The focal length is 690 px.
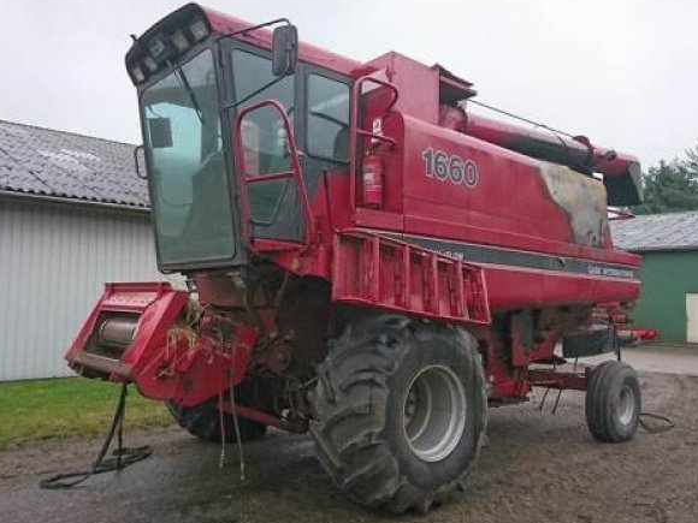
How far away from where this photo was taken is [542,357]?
7.64 m

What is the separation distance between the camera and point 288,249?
15.7 feet

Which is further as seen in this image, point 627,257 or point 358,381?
point 627,257

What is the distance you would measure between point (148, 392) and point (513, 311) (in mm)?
3801

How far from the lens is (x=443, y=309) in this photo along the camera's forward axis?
16.7 feet

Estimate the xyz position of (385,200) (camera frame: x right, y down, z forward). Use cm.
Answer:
(28, -47, 526)

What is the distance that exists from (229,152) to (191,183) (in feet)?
1.99

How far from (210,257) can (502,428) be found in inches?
179

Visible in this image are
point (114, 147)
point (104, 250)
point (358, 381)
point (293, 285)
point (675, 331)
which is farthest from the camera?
point (675, 331)

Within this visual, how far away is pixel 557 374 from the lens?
25.2ft

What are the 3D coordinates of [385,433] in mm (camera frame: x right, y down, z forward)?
(230, 1084, 4365)

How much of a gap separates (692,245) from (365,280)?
20.9 meters

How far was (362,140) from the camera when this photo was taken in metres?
5.33

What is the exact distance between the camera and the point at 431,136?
556 cm

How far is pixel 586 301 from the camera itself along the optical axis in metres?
7.53

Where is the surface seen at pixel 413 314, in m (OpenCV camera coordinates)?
(0.45, 0.37, 4.87)

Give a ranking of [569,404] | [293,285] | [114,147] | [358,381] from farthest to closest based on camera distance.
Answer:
[114,147] > [569,404] > [293,285] > [358,381]

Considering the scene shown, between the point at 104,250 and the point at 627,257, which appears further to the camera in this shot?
the point at 104,250

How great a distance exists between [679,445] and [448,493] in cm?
374

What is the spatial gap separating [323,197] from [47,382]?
7.73 metres

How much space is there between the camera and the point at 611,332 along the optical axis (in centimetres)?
873

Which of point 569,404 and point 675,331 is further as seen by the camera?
point 675,331

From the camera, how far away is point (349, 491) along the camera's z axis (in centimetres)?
441
